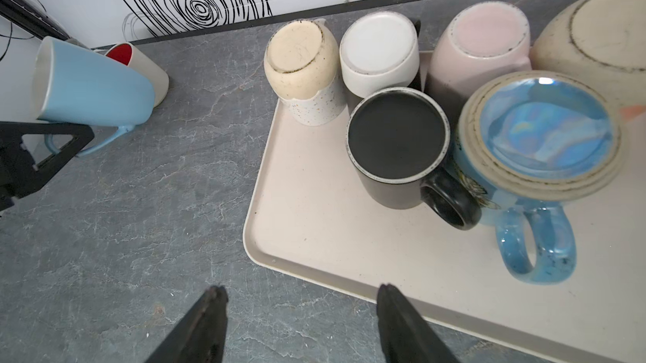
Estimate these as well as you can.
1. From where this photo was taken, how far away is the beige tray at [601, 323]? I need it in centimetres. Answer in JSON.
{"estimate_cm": 20.0}
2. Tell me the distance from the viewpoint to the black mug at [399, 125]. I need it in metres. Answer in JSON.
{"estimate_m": 0.210}
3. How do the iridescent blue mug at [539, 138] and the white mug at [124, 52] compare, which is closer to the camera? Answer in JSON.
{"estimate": "iridescent blue mug"}
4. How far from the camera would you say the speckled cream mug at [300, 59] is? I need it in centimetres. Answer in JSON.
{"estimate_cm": 27.1}
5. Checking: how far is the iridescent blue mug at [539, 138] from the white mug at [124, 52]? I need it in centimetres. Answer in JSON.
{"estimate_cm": 55.5}
